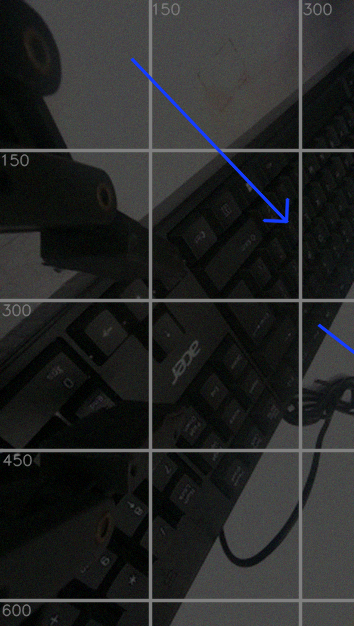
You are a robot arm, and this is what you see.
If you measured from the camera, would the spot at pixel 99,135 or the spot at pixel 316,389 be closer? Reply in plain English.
It looks like the spot at pixel 99,135 is nearer.
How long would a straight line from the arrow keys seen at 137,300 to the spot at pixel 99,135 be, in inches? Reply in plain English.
I get 3.0 in.
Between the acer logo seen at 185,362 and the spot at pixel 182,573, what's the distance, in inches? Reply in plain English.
~3.6 in
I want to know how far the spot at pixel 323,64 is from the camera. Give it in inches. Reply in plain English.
The camera is 10.1 in from the spot at pixel 323,64.
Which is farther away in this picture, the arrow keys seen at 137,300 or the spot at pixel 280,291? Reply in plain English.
The spot at pixel 280,291 is the more distant one.
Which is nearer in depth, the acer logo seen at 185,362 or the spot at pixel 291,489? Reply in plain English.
the acer logo seen at 185,362
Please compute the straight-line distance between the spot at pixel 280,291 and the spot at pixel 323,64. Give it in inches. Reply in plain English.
8.4 in
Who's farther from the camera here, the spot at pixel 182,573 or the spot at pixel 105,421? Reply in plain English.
My answer is the spot at pixel 182,573.
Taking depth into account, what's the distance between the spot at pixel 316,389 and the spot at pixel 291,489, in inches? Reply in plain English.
Best guess: 2.9 in.
